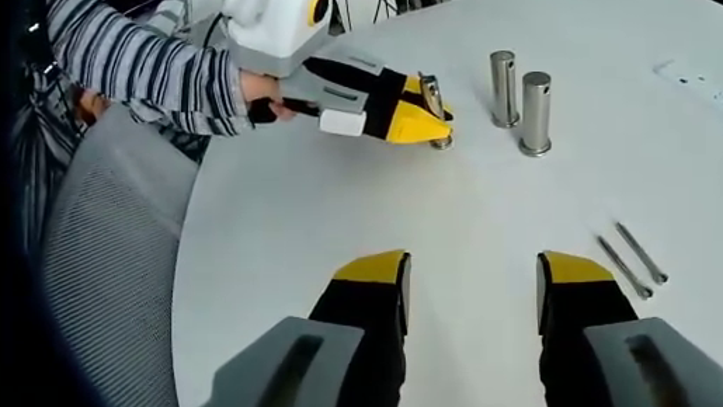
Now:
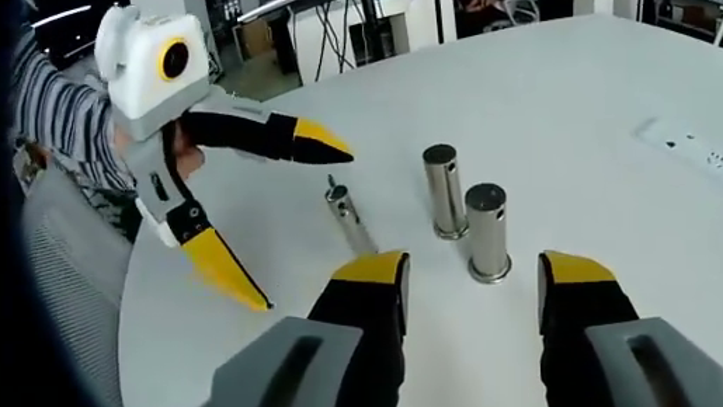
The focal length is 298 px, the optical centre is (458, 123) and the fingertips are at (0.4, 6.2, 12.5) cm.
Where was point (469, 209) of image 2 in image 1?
[523, 87]
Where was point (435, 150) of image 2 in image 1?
[498, 54]
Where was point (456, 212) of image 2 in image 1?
[511, 107]
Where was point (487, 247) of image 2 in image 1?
[534, 122]
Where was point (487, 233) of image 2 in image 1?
[535, 107]
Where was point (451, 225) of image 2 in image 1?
[506, 116]
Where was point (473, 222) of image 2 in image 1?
[525, 103]
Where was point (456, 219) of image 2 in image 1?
[510, 113]
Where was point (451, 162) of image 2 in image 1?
[510, 60]
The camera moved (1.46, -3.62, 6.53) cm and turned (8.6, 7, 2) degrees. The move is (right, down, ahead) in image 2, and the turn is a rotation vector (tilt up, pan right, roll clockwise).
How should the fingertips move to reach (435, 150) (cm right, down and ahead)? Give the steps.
In image 1: (498, 54)
Lens distortion: too large to triangulate
Depth by eye ≈ 17.2 cm
Right of the camera = (x − centre x) × depth ÷ focal length = (435 − 458) × 17.2 ÷ 298 = -1.3 cm
Down from the camera = (y − centre y) × depth ÷ focal length = (150 − 123) × 17.2 ÷ 298 = 1.6 cm
Offset = (right, down, depth) − fingertips = (-1.3, 1.6, 17.2) − (0.4, 6.2, 12.5) = (-1.7, -4.6, 4.7) cm
Would the fingertips close on that exact spot? no
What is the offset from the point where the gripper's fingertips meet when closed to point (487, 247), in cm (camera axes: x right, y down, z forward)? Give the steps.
In image 1: (534, 122)
Lens distortion: too large to triangulate
Depth by eye ≈ 14.4 cm
Right of the camera ≈ 1.5 cm
Down from the camera ≈ 6.4 cm
Offset = (right, down, depth) − fingertips = (1.5, 6.4, 14.4) − (0.4, 6.2, 12.5) = (1.1, 0.2, 1.9) cm
Would the fingertips close on that exact spot? no
